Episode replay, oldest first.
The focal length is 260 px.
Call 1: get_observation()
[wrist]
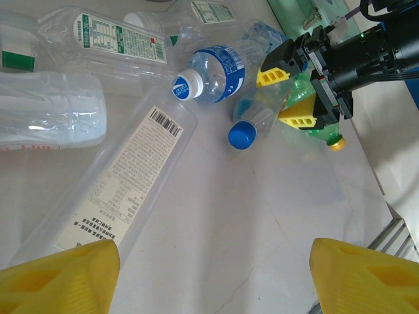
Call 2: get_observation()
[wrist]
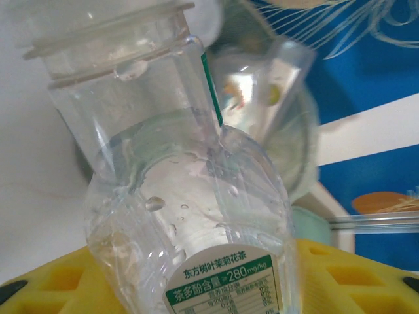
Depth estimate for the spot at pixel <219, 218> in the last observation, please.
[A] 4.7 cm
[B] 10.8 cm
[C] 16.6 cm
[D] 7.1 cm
[D]
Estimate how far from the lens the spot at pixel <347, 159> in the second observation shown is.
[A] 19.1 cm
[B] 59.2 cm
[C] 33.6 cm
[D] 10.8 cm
[B]
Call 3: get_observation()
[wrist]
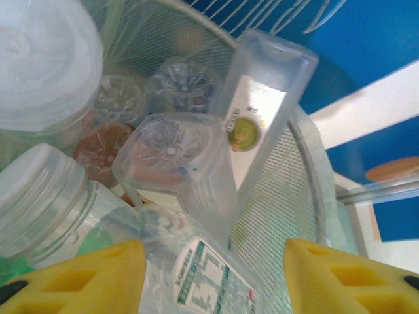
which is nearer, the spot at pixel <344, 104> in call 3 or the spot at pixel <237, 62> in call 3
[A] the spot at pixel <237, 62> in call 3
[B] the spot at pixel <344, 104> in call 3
[A]
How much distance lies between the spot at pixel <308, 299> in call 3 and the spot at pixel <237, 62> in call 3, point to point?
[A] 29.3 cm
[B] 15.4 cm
[B]
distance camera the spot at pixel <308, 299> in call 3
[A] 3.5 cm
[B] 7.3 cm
[B]
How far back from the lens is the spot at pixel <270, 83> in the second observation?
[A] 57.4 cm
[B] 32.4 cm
[B]
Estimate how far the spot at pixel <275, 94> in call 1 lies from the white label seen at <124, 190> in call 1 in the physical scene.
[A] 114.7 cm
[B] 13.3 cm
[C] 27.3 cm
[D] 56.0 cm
[C]
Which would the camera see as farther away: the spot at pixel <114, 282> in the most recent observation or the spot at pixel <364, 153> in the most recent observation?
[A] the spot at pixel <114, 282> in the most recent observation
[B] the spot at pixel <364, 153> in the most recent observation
[B]
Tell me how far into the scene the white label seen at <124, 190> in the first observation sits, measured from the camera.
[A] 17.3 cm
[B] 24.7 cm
[A]
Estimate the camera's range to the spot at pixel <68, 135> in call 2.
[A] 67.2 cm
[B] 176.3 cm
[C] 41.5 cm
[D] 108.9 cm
[C]
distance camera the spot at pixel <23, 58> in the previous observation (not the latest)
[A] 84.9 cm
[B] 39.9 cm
[B]
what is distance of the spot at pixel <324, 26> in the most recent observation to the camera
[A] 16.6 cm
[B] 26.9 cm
[B]
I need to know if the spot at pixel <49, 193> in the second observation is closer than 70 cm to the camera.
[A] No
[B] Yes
[B]
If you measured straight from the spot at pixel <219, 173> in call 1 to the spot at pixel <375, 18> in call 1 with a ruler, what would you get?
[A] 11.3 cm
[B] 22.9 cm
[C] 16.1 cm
[B]
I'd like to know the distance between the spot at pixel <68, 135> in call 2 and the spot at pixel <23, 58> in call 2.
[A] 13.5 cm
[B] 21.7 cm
[A]
